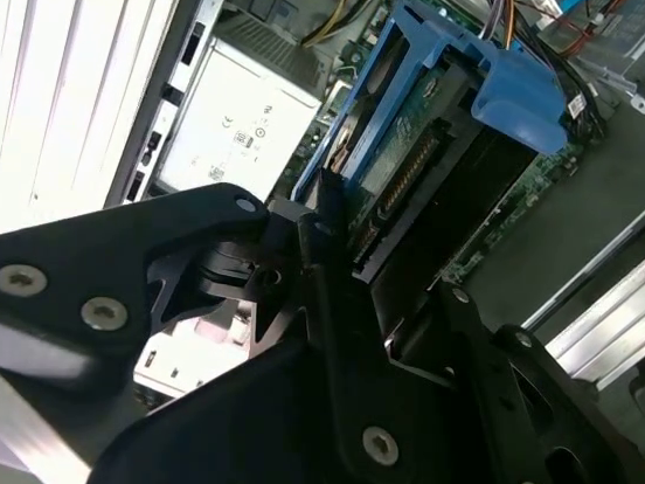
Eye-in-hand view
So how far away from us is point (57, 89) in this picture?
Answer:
roughly 18.9 inches
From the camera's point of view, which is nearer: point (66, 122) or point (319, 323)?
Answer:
point (319, 323)
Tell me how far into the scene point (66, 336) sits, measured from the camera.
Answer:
roughly 2.5 inches
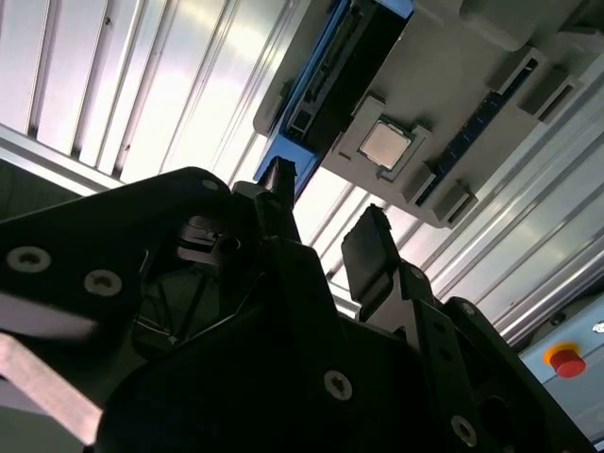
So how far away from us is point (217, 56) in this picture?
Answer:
roughly 11.8 inches
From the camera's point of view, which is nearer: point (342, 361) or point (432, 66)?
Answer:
point (342, 361)
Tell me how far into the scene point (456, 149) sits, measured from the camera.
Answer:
roughly 12.1 inches
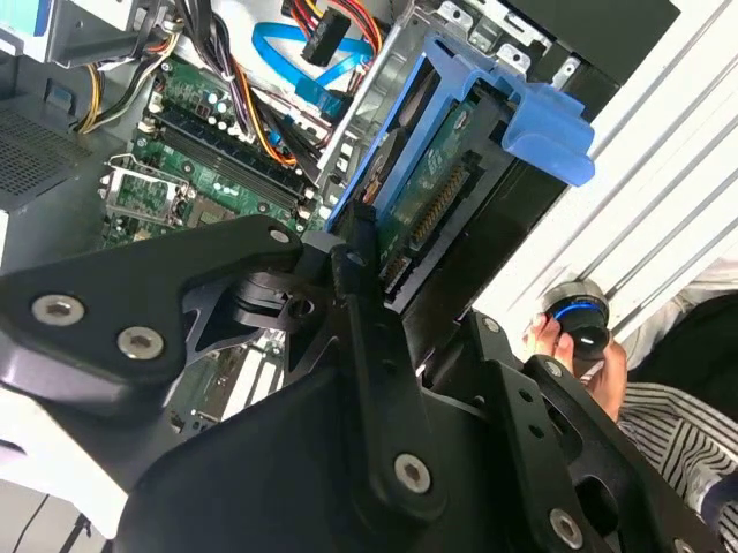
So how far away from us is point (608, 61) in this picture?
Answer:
roughly 8.1 inches
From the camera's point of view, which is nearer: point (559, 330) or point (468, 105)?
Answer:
point (468, 105)
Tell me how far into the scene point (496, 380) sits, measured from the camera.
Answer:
roughly 3.8 inches
